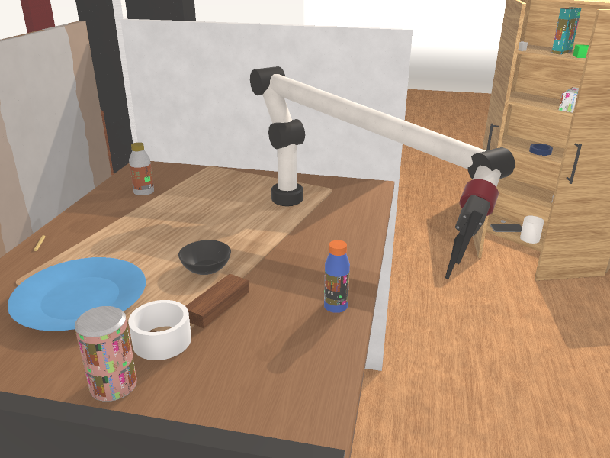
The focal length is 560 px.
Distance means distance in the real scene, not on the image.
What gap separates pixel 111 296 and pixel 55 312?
9.5cm

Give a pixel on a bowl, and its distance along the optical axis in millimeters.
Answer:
(204, 256), 1114 millimeters

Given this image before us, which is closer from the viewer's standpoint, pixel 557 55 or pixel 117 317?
pixel 117 317

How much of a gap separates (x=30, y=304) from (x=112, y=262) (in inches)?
6.53

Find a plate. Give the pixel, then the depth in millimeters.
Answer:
[75,291], 1010 millimeters

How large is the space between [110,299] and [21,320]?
14.3cm

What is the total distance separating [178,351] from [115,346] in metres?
0.136

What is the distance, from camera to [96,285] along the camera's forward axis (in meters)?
1.028

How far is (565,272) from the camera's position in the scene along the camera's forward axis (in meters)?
2.369

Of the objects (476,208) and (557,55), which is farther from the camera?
(557,55)

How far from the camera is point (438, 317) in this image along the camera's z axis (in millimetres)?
2139

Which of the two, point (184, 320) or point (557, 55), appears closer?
point (184, 320)

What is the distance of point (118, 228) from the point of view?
4.061 feet

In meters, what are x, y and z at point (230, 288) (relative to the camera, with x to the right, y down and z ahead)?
(-0.132, 0.106, 0.984)

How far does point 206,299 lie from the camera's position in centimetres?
95.5

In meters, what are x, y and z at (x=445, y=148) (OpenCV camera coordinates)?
(0.276, -0.158, 1.092)

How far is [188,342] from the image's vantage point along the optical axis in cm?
88.4

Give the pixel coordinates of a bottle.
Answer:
[336, 278]

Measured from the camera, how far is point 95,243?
3.859 feet

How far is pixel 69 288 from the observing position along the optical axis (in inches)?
40.11
